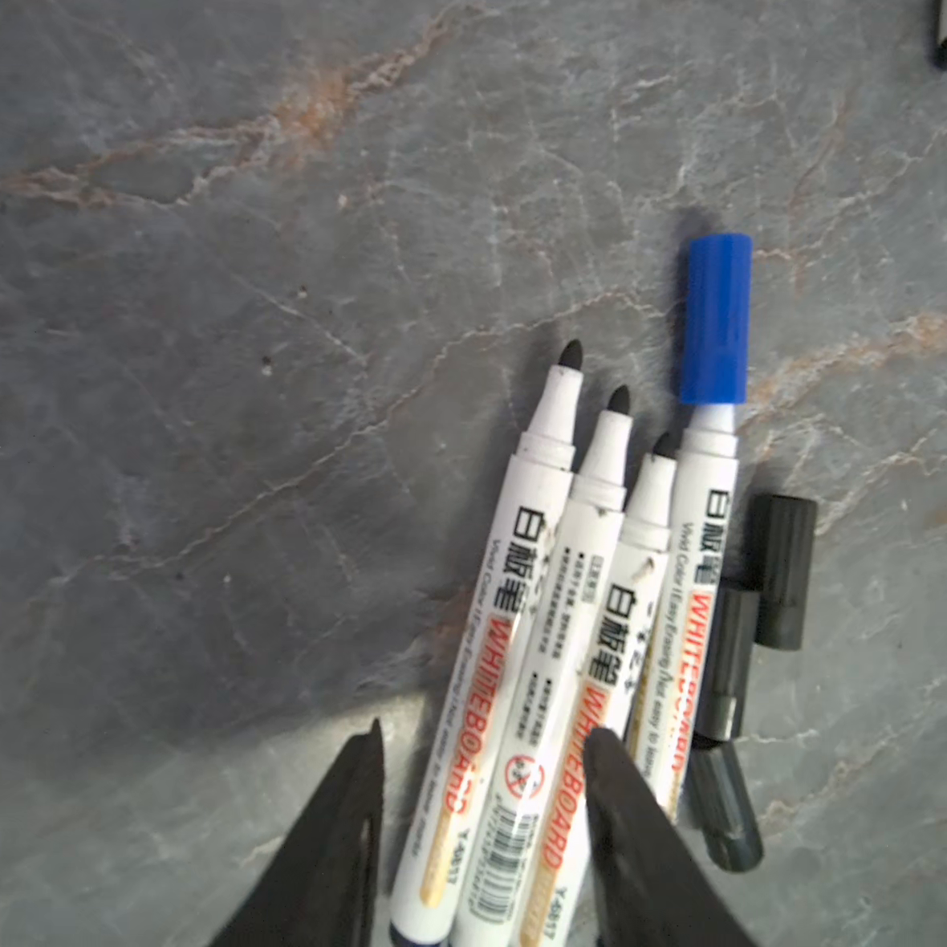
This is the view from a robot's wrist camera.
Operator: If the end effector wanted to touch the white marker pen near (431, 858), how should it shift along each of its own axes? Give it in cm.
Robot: left 0.8, down 3.5, forward 0.6
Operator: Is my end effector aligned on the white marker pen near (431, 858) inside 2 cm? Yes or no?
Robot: No.
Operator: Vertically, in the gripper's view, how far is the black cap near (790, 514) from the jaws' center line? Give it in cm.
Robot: up 1.7
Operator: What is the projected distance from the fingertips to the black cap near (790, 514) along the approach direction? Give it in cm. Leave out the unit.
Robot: 5.0
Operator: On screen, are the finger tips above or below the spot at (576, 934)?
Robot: Above.
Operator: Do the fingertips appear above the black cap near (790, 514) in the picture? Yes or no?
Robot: No.
